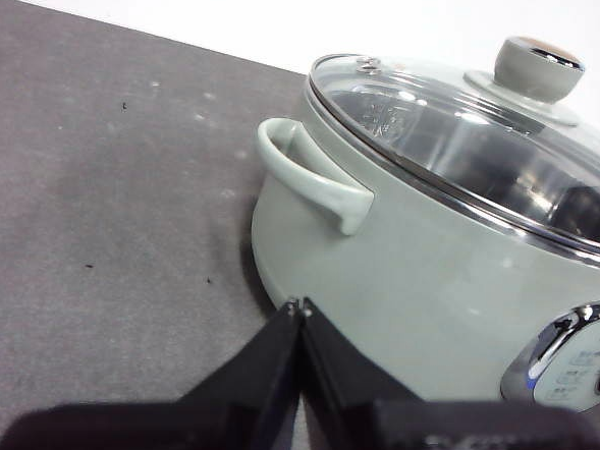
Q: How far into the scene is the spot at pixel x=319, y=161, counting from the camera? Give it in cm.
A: 23.2 centimetres
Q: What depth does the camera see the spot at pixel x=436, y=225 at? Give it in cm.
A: 20.1 centimetres
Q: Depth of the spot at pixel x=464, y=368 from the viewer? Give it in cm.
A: 22.1 centimetres
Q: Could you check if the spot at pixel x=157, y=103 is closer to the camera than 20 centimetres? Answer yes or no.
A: no
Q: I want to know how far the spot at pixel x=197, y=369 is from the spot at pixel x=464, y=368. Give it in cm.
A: 13.8 centimetres
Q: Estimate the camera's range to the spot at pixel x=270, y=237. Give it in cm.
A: 28.3 centimetres
